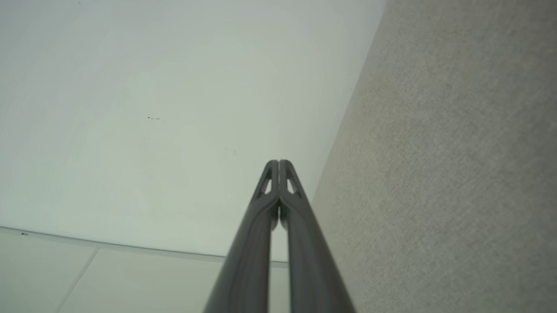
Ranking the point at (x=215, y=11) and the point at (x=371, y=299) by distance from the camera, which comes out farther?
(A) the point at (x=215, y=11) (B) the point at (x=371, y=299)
A
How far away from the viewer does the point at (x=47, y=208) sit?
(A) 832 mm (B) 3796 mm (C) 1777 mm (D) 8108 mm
A
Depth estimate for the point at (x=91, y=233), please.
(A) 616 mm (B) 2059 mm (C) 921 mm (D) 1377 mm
C
